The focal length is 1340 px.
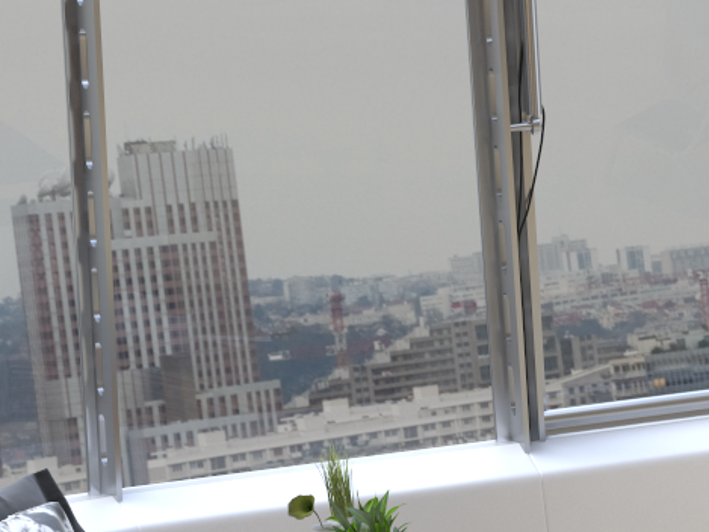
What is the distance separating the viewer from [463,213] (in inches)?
213

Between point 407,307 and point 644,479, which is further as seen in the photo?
point 407,307

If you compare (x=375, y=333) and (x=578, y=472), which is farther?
(x=375, y=333)

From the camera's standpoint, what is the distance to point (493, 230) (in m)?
5.38

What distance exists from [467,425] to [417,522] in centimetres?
67

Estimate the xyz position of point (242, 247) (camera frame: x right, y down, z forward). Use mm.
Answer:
(-443, -73, 5336)

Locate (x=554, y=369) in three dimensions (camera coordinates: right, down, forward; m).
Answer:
(0.84, 0.43, 5.59)

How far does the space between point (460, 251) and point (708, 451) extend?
1257 mm

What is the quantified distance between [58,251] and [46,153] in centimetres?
38

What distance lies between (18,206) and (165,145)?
0.60 meters

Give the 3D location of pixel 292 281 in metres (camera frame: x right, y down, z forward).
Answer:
(-0.25, 0.07, 5.39)

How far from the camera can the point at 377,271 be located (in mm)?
5413

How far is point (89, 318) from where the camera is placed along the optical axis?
5.30 meters

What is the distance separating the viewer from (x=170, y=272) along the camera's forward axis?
17.5ft

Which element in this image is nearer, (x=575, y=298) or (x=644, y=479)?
(x=644, y=479)

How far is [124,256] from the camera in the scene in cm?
529

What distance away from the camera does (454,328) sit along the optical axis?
217 inches

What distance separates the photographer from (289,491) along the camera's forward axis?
16.9ft

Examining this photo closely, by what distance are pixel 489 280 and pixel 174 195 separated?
1299mm

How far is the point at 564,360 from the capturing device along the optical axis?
5.58 meters

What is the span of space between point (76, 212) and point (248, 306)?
0.77 meters
